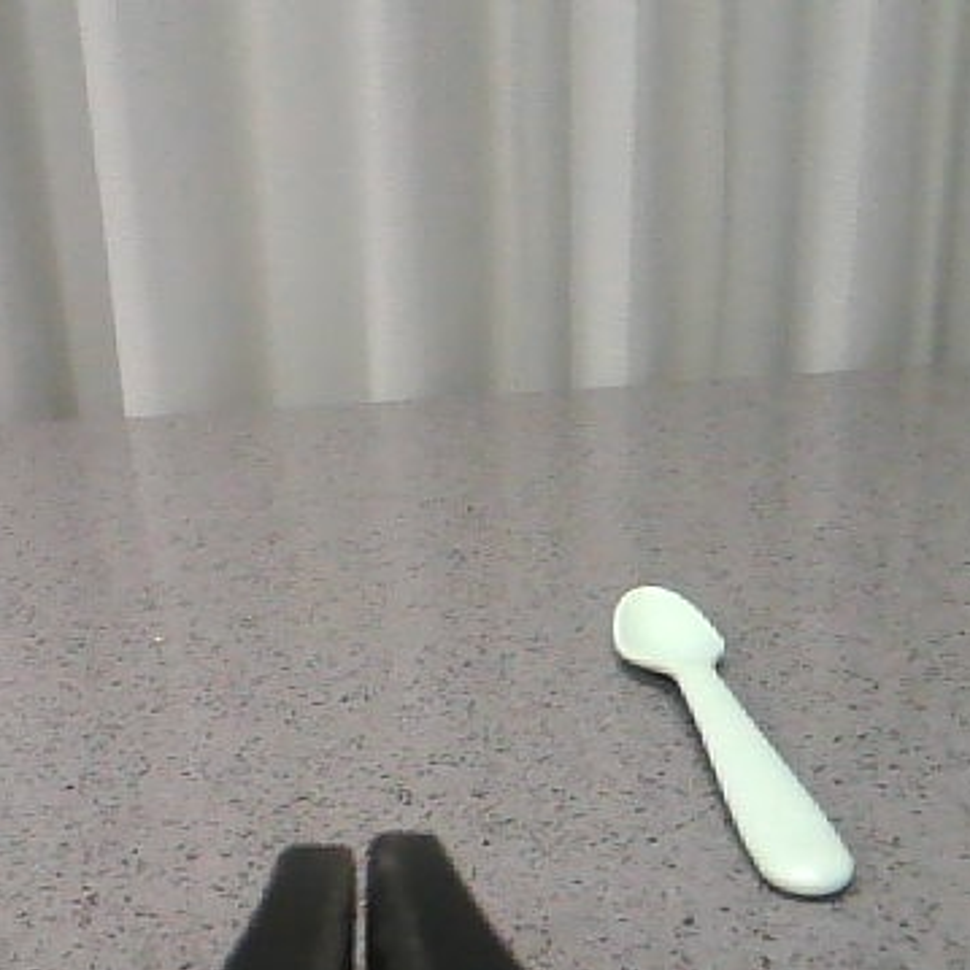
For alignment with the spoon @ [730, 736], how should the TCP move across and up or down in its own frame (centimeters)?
10.8 to the right, 9.9 down
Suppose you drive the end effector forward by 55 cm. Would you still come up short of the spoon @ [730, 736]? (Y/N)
N
